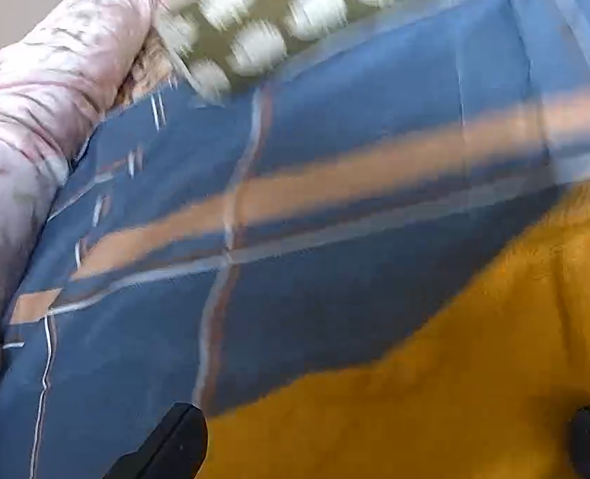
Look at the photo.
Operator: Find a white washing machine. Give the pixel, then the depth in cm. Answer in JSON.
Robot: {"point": null, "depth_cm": null}
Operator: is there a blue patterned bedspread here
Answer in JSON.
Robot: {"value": true}
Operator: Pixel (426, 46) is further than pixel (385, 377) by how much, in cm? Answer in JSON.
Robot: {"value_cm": 11.4}
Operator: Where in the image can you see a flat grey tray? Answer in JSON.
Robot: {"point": null}
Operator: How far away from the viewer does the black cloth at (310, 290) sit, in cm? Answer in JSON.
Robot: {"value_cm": null}
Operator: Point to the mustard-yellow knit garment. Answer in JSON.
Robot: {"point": [448, 463]}
